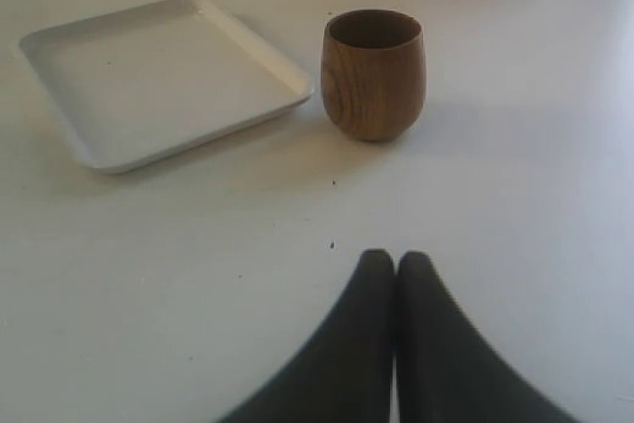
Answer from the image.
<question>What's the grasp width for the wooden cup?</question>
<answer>7.7 centimeters</answer>
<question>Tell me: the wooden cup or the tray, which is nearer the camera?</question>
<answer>the wooden cup</answer>
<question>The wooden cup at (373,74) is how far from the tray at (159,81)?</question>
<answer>21.6 centimeters</answer>
